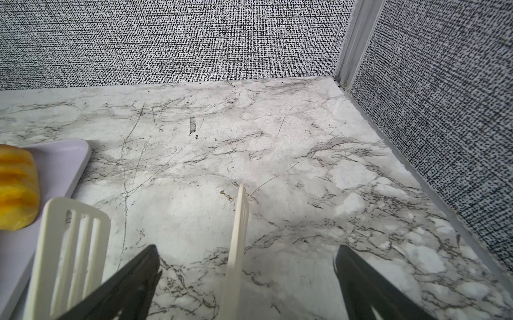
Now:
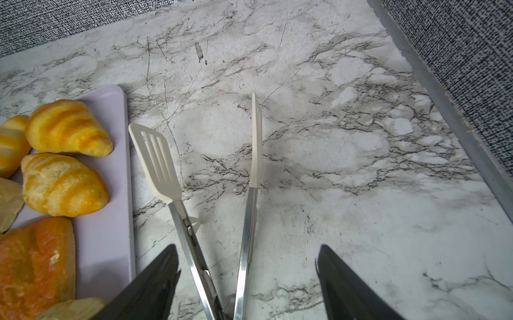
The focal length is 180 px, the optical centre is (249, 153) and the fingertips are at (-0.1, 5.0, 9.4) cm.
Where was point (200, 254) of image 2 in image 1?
out of view
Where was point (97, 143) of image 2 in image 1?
[10, 210]
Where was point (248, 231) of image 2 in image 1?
out of view
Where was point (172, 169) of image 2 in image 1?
[97, 275]
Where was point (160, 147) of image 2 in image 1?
[93, 235]
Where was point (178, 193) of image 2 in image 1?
out of view
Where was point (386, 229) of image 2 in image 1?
out of view
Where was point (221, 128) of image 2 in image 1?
[194, 218]
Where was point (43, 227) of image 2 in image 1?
out of view
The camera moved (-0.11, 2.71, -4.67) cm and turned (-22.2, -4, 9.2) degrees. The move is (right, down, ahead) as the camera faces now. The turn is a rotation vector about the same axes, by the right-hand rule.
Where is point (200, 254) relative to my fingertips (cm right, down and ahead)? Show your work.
In image 1: out of view, so can't triangulate
Estimated depth: about 17.7 cm
Right of the camera: about -4.8 cm
Down from the camera: about 9.4 cm
From the fingertips = (right, down, depth) - fingertips = (-4.8, 9.4, 17.7) - (-0.1, 5.0, 9.4) = (-4.7, 4.4, 8.3) cm
Is that point where the fingertips would close? no
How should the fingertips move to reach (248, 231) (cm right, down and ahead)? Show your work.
In image 1: out of view, so can't triangulate
Estimated depth: about 16.8 cm
Right of the camera: about 0.0 cm
Down from the camera: about 6.8 cm
From the fingertips = (right, down, depth) - fingertips = (0.0, 6.8, 16.8) - (-0.1, 5.0, 9.4) = (0.1, 1.8, 7.4) cm
Is that point where the fingertips would close? no
